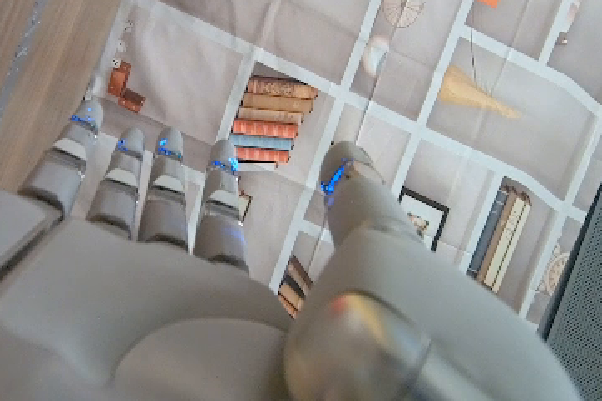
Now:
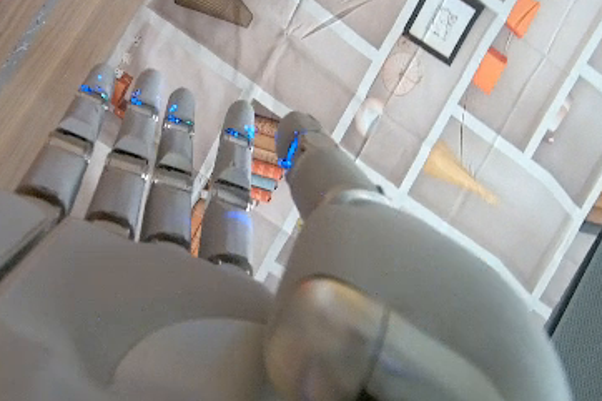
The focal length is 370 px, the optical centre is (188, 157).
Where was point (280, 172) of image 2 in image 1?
[295, 130]
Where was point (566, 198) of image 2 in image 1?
[587, 98]
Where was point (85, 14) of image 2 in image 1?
[76, 6]
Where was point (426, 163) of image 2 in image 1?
[440, 91]
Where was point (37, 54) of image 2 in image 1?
[37, 56]
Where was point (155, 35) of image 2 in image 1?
[146, 17]
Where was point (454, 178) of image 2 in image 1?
[472, 101]
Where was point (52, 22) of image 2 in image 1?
[46, 20]
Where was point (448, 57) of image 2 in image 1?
out of view
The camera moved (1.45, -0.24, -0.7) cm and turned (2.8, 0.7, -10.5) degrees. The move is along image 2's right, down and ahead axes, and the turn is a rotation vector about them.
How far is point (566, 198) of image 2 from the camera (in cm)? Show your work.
Match in image 1: (587, 98)
Lens distortion: small
Without the rotation = (587, 98) rotated by (-2.8, -0.7, 10.5) degrees = (579, 189)
Shift in x = 579 - 566 = 13 px
Pixels from centre = 579 - 188 = 391 px
Depth = (focal length * move right - pixels from centre * move ahead) / shift = (370 * 1.45 - 391 * (-0.7)) / 13 = (536.5 - (-273.7)) / 13 = 810.2 / 13 = 62.3 cm
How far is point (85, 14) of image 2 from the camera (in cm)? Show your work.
Match in image 1: (76, 6)
Lens distortion: small, but non-square pixels can throw off triangulation
Depth by eye: about 35.0 cm
